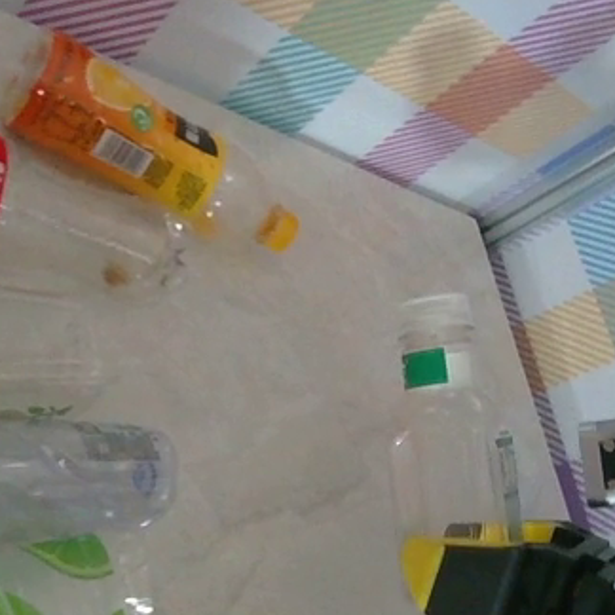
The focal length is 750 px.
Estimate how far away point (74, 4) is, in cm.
49.4
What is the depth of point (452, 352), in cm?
37.7
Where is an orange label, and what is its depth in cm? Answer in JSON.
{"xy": [82, 111], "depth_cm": 42.0}
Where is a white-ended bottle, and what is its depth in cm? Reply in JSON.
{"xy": [447, 484], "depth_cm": 38.3}
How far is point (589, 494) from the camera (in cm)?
34.3
